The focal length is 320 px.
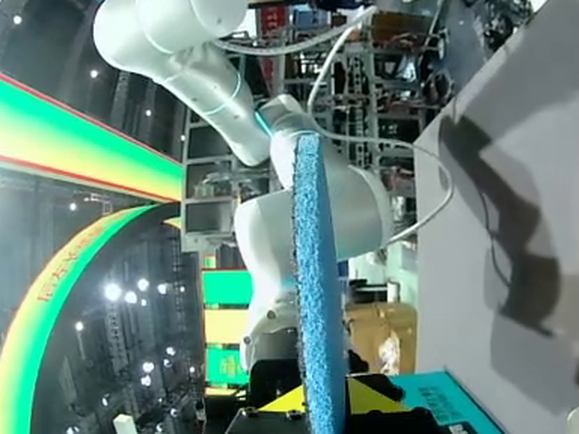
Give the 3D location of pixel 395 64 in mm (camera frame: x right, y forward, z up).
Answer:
(895, 2587, 1442)

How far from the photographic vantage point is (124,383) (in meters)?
5.14

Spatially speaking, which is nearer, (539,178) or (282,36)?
(539,178)

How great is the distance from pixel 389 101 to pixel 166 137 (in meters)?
5.90

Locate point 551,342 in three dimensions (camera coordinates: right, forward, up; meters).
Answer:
(0.308, 0.263, -0.142)

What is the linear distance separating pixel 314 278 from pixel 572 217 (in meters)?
0.34

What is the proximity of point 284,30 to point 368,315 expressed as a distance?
298.4cm

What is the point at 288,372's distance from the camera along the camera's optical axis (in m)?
0.18

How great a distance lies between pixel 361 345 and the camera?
9.540 feet

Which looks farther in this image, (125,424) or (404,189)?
(125,424)

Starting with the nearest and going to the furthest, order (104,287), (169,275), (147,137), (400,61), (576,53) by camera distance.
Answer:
(576,53) → (400,61) → (104,287) → (147,137) → (169,275)

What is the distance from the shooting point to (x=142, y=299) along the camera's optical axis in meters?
6.22

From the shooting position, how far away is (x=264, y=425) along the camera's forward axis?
0.242ft

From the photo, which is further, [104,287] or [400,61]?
[104,287]

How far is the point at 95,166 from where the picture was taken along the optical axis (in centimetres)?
451.1

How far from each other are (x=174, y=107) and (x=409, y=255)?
20.441ft

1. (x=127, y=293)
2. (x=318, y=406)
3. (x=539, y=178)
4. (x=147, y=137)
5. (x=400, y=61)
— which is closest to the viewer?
(x=318, y=406)

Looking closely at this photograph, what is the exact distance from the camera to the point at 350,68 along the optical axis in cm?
247.1

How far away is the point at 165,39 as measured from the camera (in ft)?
1.01

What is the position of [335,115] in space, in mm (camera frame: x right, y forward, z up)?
(336, 2432, 813)

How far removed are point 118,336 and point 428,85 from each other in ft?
20.93

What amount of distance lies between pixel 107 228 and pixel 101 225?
140mm

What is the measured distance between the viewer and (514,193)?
37.1 cm
